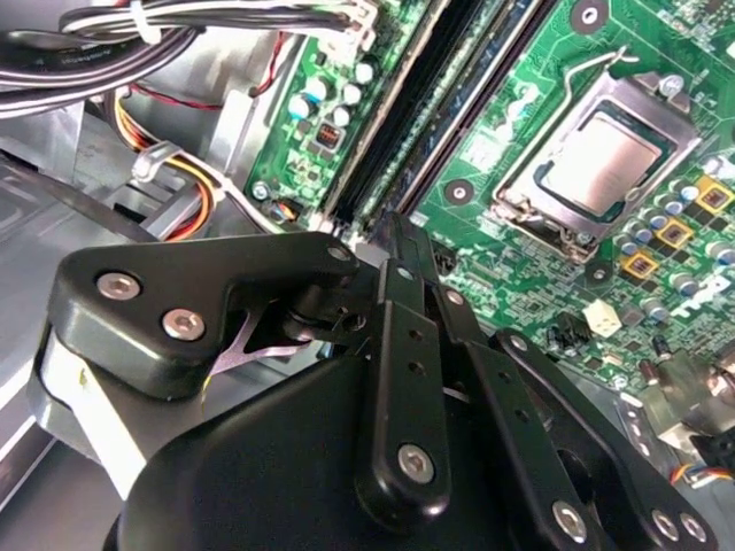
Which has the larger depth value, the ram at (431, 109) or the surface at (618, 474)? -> That would be the ram at (431, 109).
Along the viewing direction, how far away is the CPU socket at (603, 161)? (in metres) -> The CPU socket at (603, 161) sits about 0.170 metres away.
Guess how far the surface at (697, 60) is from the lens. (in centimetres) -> It's 15.3 centimetres away.
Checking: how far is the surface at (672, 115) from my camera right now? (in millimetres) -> Estimated at 159 millimetres.
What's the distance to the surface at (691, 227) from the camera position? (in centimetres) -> The surface at (691, 227) sits about 18.4 centimetres away.
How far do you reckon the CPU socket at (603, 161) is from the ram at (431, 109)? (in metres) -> Roughly 0.068 metres in a straight line.
